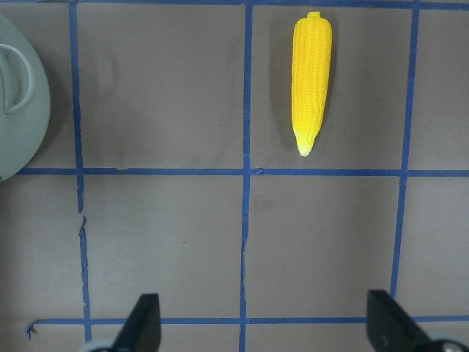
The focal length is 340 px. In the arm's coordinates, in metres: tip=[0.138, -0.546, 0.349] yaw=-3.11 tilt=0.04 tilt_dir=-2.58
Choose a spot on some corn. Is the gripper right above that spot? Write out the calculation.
Corn: pixel (313, 31)
Where the gripper would land: (237, 196)
Offset right in the image: about 0.100 m
Offset up in the image: about 0.220 m
Image right, in the arm's axes = (cos(yaw), sin(yaw)) = (cos(-3.11), sin(-3.11)) = (-1.000, -0.032)
Image up, in the arm's axes = (-sin(yaw), cos(yaw)) = (0.032, -1.000)
Move = offset right * image right + offset up * image up = 0.100 * (-1.000, -0.032) + 0.220 * (0.032, -1.000) = (-0.093, -0.223) m
Target = tip + move = (0.138, -0.546) + (-0.093, -0.223) = (0.045, -0.769) m
Length of the move = sqrt((-0.093)^2 + (-0.223)^2) = 0.242 m
Lined up (within 0.02 m)? 0.242 >= 0.02, so no
